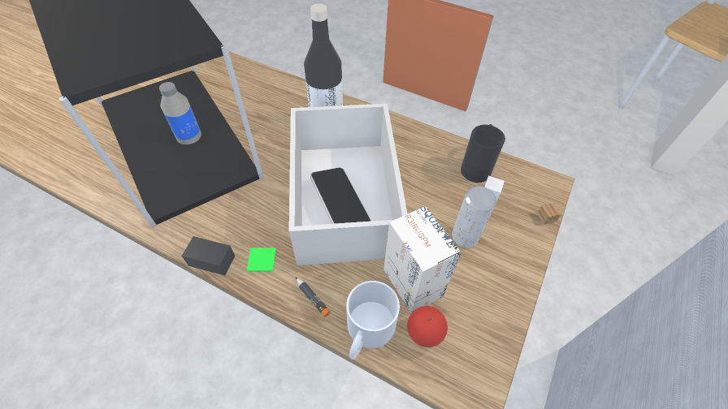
The marker at x=314, y=298 sits 29.0 inches from the camera.
Seen from the camera, the mug at x=481, y=156 lies at a depth of 33.4 inches.
Comparing how far the spot at pixel x=599, y=120 and the cube at x=548, y=213 are from the camera, the farther is the spot at pixel x=599, y=120.
The image puts the spot at pixel x=519, y=216 at a depth of 34.0 inches.
In camera coordinates, the spot at pixel x=115, y=3 has a depth of 28.2 inches.
Seen from the camera, of the spot at pixel x=223, y=271 and the spot at pixel x=111, y=281 the further one is the spot at pixel x=111, y=281.
In the real scene, the cube at x=548, y=213 and the marker at x=314, y=298 are separated by 19.1 inches, point to point.
